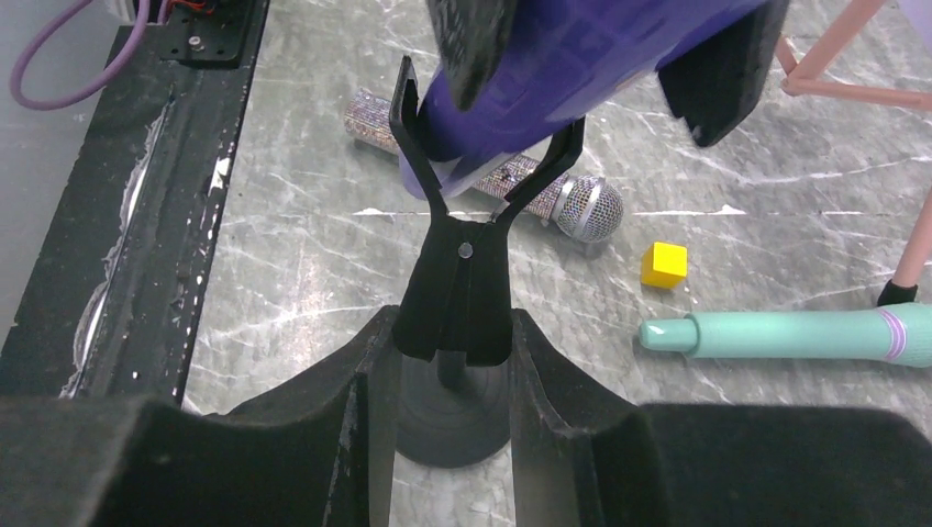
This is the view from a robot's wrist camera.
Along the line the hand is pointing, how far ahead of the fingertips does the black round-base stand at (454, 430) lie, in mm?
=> 32 mm
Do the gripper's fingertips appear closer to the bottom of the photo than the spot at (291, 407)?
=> no
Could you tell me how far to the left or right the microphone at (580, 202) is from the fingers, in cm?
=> right: 8.1 cm
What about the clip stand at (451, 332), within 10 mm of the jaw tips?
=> no
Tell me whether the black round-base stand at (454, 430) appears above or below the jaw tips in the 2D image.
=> below
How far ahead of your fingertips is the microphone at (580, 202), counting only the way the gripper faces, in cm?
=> 17.2 cm
